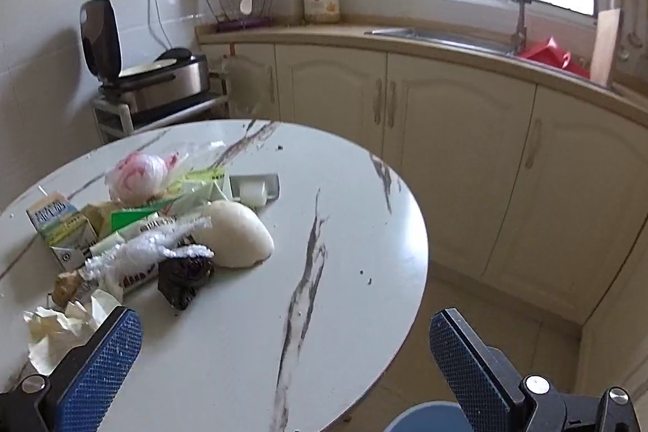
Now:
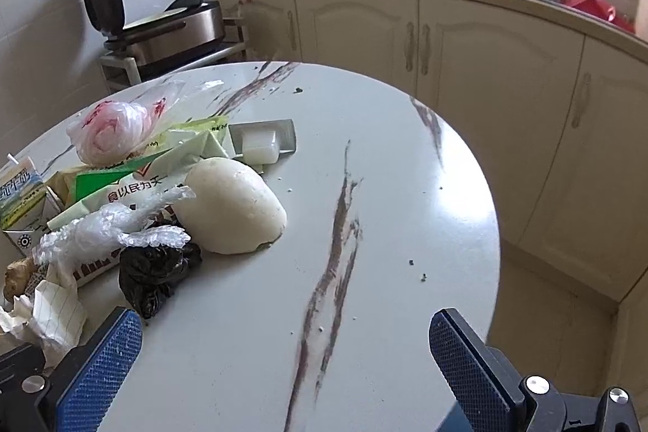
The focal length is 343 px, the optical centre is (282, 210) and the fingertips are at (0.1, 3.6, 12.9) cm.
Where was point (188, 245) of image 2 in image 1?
[211, 258]
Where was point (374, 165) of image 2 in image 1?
[338, 207]
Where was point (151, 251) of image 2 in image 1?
[189, 261]
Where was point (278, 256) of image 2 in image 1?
[267, 269]
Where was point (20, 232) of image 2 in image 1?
[63, 249]
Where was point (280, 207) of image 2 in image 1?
[269, 236]
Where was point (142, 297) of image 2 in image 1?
[180, 294]
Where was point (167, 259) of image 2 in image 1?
[201, 266]
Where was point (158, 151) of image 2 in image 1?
[176, 196]
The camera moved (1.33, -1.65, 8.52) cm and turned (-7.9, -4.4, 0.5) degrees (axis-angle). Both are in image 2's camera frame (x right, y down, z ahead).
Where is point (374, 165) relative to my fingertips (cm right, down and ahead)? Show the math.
Same point in image 1: (338, 207)
Lens distortion: small
With the camera's turn undone = (338, 207) rotated by (7.9, 4.4, -0.5) degrees = (366, 158)
Shift in x = 366 - 374 = -8 px, too small to triangulate
Depth ~ 24.6 cm
Right of the camera ~ 6.9 cm
Down from the camera ~ -3.3 cm
Offset = (right, down, depth) - fingertips = (6.9, -3.3, 24.6) - (0.1, 3.6, 12.9) = (6.8, -6.9, 11.7) cm
Would the fingertips close on that exact spot? no
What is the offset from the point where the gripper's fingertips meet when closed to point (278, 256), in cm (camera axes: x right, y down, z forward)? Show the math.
Same point in image 1: (267, 269)
Lens distortion: small
With the camera's turn undone = (267, 269) rotated by (7.9, 4.4, -0.5) degrees = (294, 221)
Shift in y = 221 - 256 = -35 px
Pixels from centre = 221 - 210 = 11 px
Depth = (focal length * move down - pixels from centre * move ahead) / shift = (343 * (-1.65) - 11 * 8.52) / (-35) = (-565.95 - 93.72) / (-35) = -659.67 / (-35) = 18.8 cm
Right of the camera = (x - centre x) * depth / focal length = (278 - 282) * 18.8 / 343 = -0.2 cm
Down from the camera = (y - centre y) * depth / focal length = (256 - 210) * 18.8 / 343 = 2.5 cm
Offset = (right, down, depth) - fingertips = (-0.2, 2.5, 18.8) - (0.1, 3.6, 12.9) = (-0.3, -1.1, 5.9) cm
Would the fingertips close on that exact spot? no
